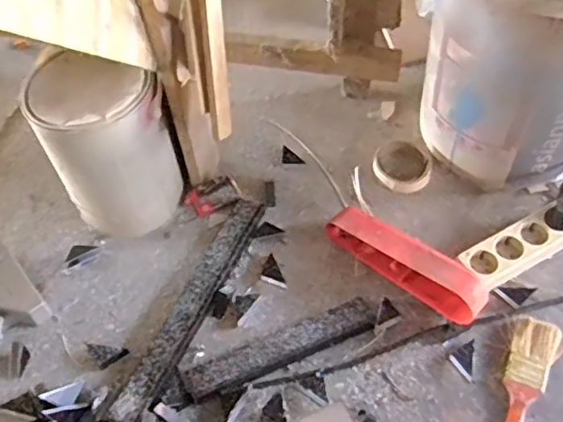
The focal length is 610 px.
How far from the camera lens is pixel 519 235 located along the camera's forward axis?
0.837 meters

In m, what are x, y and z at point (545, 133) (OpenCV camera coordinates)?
(0.353, -0.103, 0.828)

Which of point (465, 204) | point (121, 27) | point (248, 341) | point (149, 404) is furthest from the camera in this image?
point (465, 204)

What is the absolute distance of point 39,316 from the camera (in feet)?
2.732

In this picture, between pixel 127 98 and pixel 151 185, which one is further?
pixel 151 185

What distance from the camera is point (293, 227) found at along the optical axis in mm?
902

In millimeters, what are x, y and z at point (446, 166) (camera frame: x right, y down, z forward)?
(256, -68, 955)

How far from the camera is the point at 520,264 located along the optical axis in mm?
824

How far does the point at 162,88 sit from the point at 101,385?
0.388 meters

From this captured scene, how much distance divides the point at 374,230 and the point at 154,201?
0.317 m

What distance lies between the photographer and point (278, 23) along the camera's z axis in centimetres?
123.9

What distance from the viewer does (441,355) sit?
78.1 cm

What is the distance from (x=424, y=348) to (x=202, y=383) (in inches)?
11.44

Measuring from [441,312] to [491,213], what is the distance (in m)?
0.200

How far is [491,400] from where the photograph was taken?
738 mm

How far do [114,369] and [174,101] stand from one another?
0.360 m

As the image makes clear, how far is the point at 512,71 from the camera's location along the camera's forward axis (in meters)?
0.761

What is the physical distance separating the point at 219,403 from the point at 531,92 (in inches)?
21.83

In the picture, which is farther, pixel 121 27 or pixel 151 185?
pixel 151 185

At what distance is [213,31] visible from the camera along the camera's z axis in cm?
72.4

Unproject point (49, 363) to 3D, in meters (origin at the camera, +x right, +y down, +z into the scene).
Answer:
(-0.311, 0.205, 0.799)

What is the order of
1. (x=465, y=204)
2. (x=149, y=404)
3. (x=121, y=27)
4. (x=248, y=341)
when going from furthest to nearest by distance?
(x=465, y=204) → (x=248, y=341) → (x=149, y=404) → (x=121, y=27)
